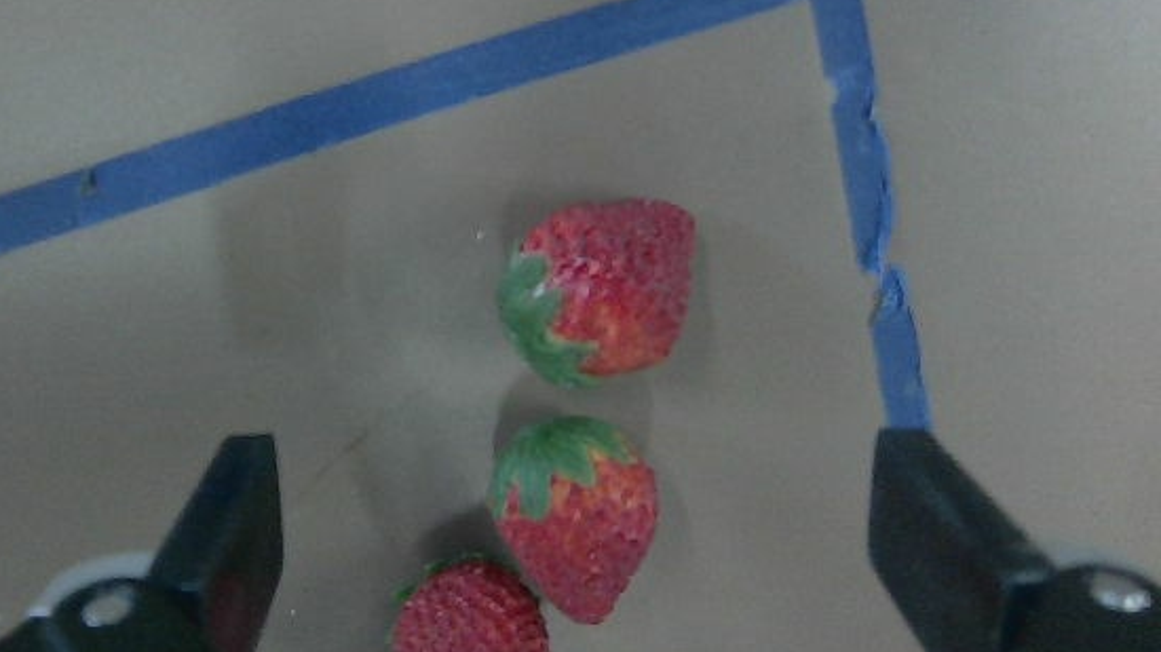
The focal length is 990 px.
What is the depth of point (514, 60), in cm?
17.5
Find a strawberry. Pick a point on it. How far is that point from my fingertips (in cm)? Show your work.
Where the fingertips would meet: at (572, 458), depth ≈ 15.9 cm
Strawberry: at (596, 285), depth ≈ 16.1 cm
Forward = object depth - fingertip depth = 16.1 - 15.9 = 0.2 cm
Right of the fingertips ≈ 0.4 cm
Down from the fingertips ≈ -2.8 cm
Straight-line distance = √(forward² + right² + down²) = √(0.2² + 0.4² + (-2.8)²) = 2.8 cm
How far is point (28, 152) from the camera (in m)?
0.167
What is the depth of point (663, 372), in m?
0.198
